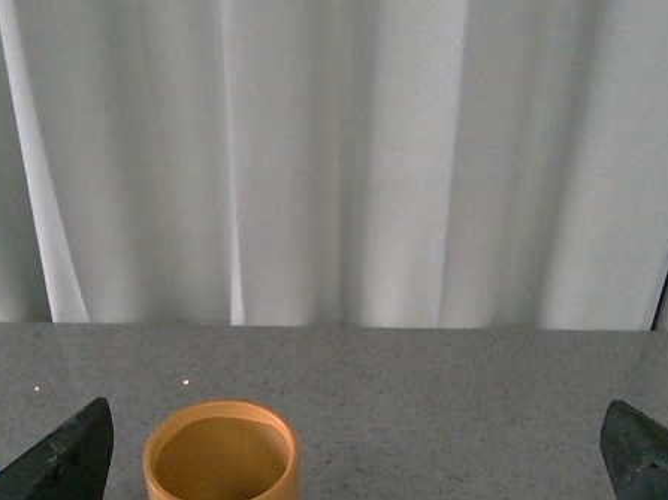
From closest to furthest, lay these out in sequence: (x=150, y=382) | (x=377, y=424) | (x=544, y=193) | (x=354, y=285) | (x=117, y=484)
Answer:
(x=117, y=484) < (x=377, y=424) < (x=150, y=382) < (x=544, y=193) < (x=354, y=285)

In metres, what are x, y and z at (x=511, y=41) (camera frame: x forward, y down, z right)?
(0.520, -0.176, 0.149)

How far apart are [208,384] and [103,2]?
35.2 centimetres

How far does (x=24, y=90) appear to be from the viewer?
1.652ft

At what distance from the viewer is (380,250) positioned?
622mm

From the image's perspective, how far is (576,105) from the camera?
56.1cm

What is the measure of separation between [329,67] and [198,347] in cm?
30.5

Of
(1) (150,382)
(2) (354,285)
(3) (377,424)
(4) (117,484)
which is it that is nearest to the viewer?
(4) (117,484)

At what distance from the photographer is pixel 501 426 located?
516 mm

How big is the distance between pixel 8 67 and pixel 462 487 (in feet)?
1.673

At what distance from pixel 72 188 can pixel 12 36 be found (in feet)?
0.466

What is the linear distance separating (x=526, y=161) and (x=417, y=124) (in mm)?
119

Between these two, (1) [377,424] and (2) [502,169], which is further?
(2) [502,169]

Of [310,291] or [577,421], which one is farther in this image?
[310,291]

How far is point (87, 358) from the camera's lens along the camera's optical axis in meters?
0.588

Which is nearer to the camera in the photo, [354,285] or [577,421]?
[577,421]

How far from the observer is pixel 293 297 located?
0.643m

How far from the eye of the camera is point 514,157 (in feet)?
1.896

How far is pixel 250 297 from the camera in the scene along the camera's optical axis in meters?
0.634

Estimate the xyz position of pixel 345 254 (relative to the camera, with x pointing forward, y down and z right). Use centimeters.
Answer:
(64.4, 0.5, 1.2)

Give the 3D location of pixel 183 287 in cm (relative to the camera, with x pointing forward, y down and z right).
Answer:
(67.1, 4.3, -17.3)

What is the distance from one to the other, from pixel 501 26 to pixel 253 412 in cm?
37.8

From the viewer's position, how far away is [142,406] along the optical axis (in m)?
0.526
